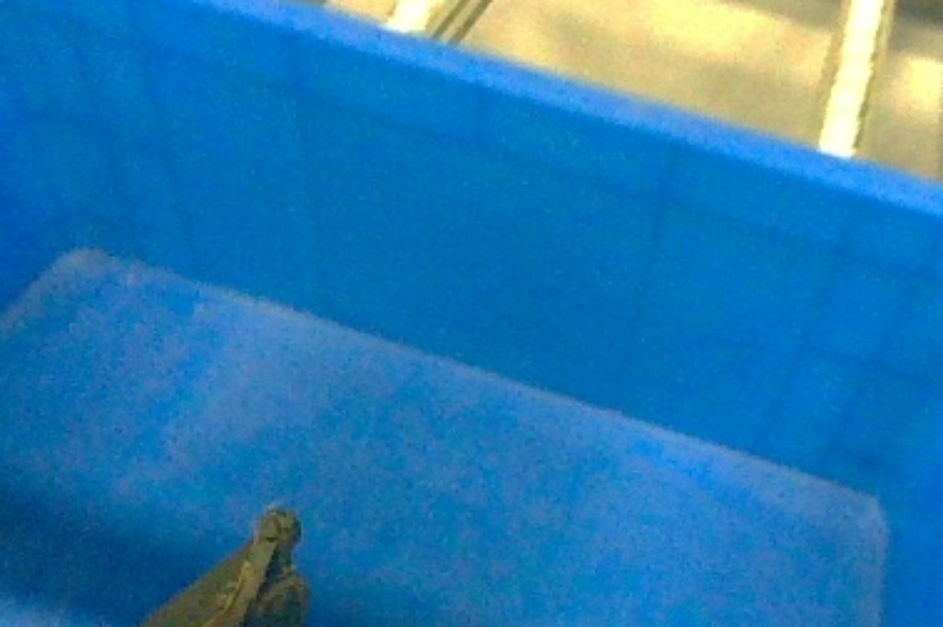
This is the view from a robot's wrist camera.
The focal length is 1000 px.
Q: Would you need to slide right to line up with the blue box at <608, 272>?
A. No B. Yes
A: A
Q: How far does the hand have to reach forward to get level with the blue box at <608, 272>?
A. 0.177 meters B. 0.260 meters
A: B
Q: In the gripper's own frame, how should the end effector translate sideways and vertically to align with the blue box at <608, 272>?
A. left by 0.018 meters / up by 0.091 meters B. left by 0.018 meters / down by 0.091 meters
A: B
